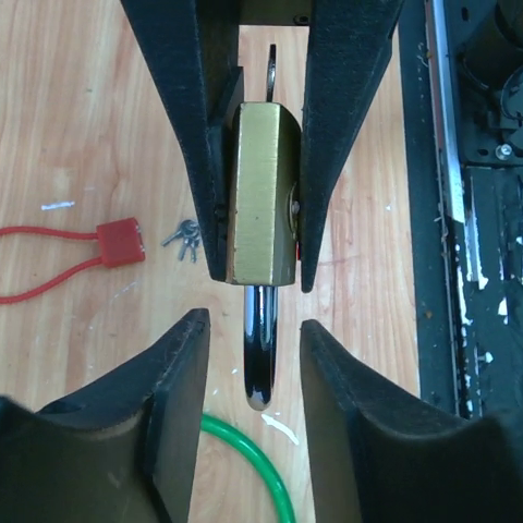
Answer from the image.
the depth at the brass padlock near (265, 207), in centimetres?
10.0 centimetres
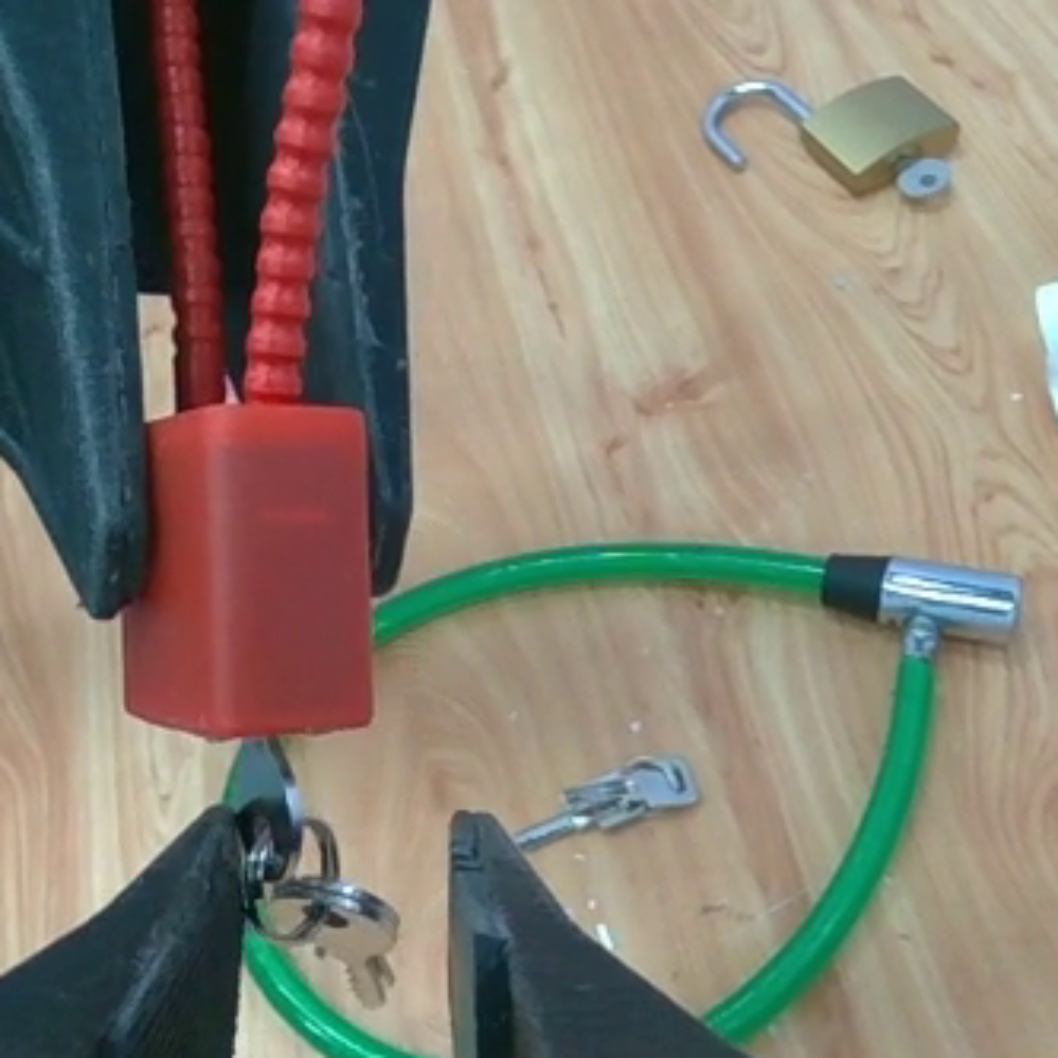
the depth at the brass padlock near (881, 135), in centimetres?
53.6 centimetres
